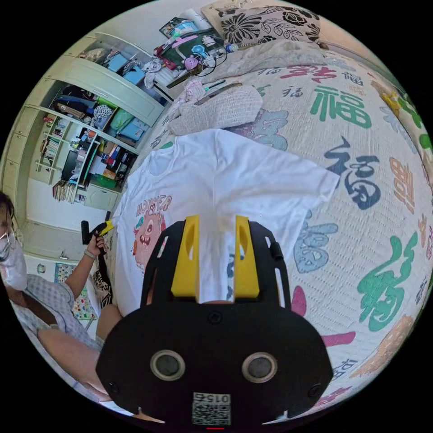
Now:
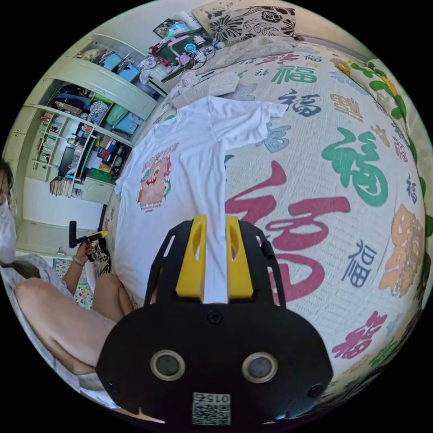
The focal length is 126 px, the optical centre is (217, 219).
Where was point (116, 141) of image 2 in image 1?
[120, 148]
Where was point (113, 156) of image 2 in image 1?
[118, 162]
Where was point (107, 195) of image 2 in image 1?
[110, 202]
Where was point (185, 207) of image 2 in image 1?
hidden
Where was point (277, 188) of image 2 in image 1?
hidden
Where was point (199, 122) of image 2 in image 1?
[201, 169]
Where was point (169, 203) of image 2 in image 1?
hidden
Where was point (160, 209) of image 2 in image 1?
hidden
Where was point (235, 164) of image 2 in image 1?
hidden
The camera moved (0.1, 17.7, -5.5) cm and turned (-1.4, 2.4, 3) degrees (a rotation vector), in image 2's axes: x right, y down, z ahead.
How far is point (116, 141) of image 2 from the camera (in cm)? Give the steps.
Match in image 1: (120, 148)
Lens distortion: too large to triangulate
Depth by eye ~ 129.3 cm
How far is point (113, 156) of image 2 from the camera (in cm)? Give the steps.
Match in image 1: (118, 162)
Lens distortion: too large to triangulate
Depth by eye ~ 160.0 cm
